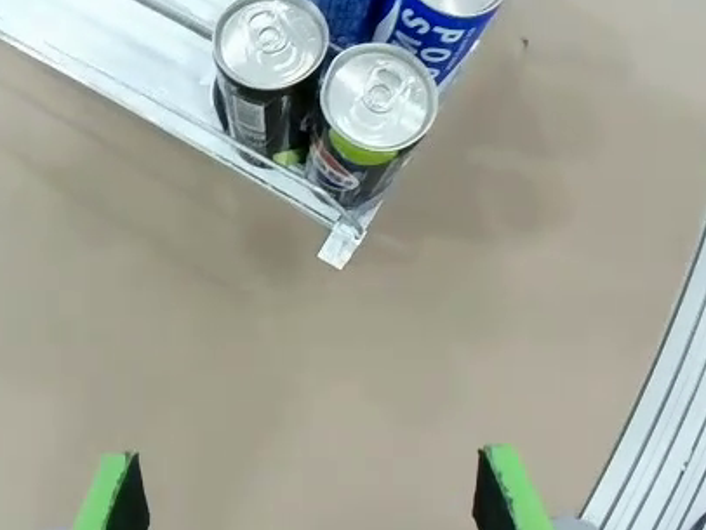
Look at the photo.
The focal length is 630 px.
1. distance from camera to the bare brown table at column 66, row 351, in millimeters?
Estimated at 353 millimeters.
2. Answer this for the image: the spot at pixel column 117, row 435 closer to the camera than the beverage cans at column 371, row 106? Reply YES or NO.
NO
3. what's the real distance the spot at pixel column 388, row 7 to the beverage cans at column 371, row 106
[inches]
Close to 2.5 inches.
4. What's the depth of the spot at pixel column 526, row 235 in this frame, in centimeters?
40.3 centimeters.
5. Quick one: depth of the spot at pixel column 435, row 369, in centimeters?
That's 38.3 centimeters.
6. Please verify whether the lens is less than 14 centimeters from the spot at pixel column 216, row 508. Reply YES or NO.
NO
